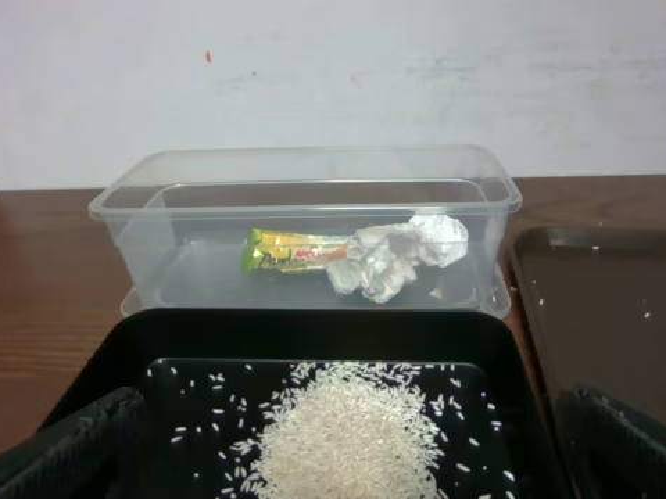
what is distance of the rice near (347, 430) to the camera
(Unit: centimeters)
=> 27.7 centimetres
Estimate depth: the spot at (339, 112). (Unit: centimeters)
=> 57.3 centimetres
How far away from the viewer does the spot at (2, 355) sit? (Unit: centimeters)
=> 36.5 centimetres
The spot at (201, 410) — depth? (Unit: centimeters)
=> 30.0 centimetres
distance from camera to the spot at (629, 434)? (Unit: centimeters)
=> 6.7 centimetres
